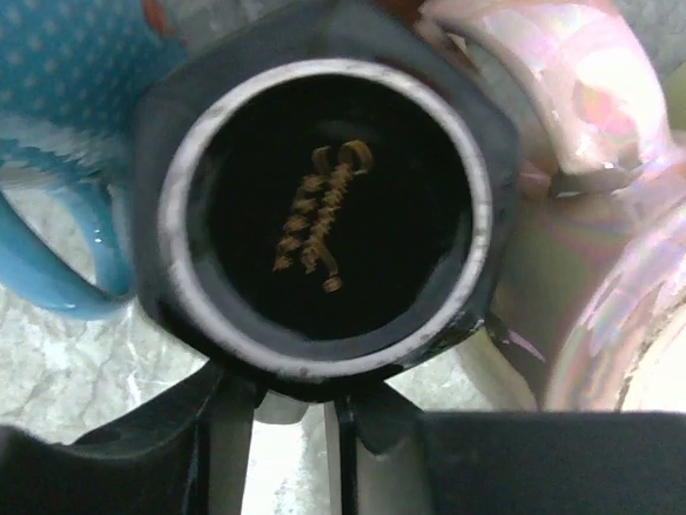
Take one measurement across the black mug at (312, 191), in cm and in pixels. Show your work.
Physical size ≈ 5.7 cm
Edges: (139, 187), (515, 197)
Apparent size = √((515 − 139)² + (197 − 187)²) = 376 px
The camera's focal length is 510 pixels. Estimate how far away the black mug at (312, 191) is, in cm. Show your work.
Depth = focal length × physical size ÷ apparent size = 510 × 5.7 ÷ 376 = 7.7 cm
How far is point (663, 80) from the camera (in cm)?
18.2
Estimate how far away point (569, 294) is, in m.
0.088
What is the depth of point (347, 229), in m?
0.082
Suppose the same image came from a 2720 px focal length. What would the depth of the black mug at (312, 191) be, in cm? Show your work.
Depth = focal length × physical size ÷ apparent size = 2720 × 5.7 ÷ 376 = 41.2 cm
